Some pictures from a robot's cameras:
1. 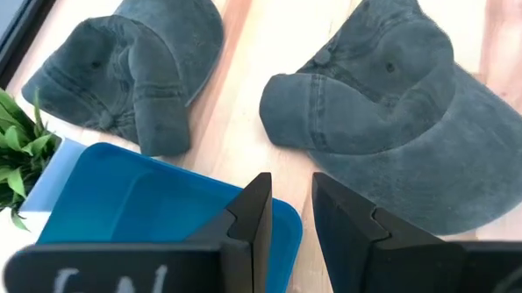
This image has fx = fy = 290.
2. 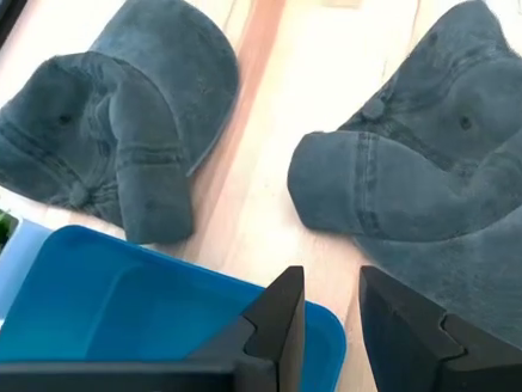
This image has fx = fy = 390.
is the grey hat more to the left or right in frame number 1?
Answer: Right.
